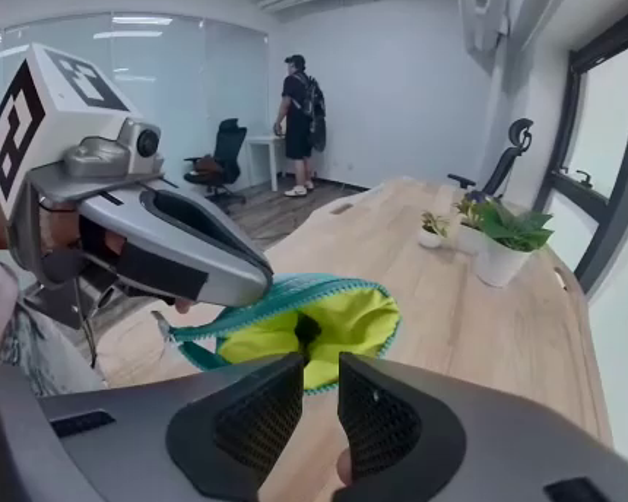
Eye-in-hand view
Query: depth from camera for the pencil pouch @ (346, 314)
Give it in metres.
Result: Roughly 0.13 m.
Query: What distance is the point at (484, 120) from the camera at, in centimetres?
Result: Roughly 180 cm.
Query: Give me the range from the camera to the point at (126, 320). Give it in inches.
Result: Roughly 12 in.
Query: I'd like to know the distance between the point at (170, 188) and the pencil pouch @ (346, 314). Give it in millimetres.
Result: Roughly 144 mm.
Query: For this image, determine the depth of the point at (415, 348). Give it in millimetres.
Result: Roughly 278 mm.
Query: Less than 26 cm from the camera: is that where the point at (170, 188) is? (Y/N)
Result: Y.
